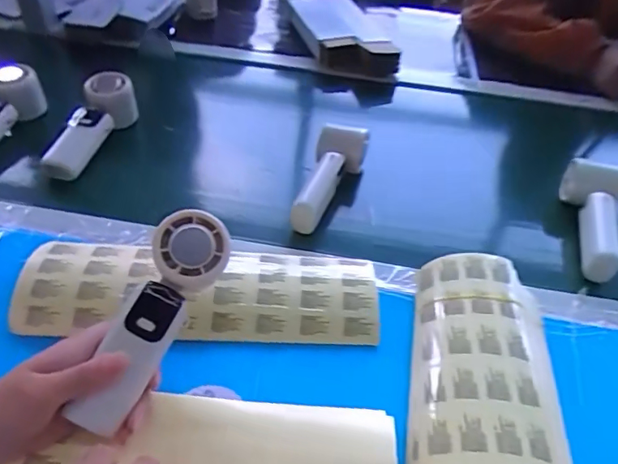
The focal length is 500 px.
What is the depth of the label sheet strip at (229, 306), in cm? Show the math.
Endpoints: (13, 288), (378, 299)
Actual size ≈ 32.5 cm
Size in pixels = √((378 - 13)² + (299 - 288)²) = 365 px
Distance = focal length × actual size / size in pixels = 500 × 32.5 / 365 = 44.5 cm
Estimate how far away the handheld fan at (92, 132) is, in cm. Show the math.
Endpoints: (124, 74), (62, 180)
Actual size ≈ 15.3 cm
Size in pixels = √((124 - 62)² + (180 - 74)²) = 123 px
Distance = focal length × actual size / size in pixels = 500 × 15.3 / 123 = 62.2 cm
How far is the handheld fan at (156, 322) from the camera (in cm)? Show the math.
Endpoints: (207, 211), (93, 433)
Actual size ≈ 18.3 cm
Size in pixels = √((207 - 93)² + (433 - 211)²) = 250 px
Distance = focal length × actual size / size in pixels = 500 × 18.3 / 250 = 36.6 cm
